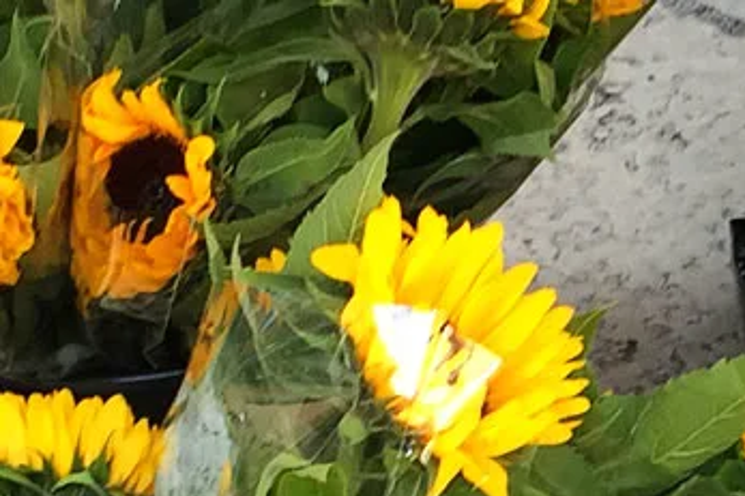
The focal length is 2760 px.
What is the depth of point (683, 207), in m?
2.434
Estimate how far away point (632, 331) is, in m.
2.286
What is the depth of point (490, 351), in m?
1.272
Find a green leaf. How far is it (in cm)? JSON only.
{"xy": [685, 419], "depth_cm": 142.0}
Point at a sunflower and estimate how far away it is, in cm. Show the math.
Pixel: (458, 344)
Edge pixels: (368, 217), (533, 445)
Size in the image = √((533 − 368)² + (445 − 217)²) = 281 px
Actual size ≈ 13.0 cm
Distance from the camera = focal length × actual size / size in the image = 2760 × 13.0 / 281 = 127.7 cm
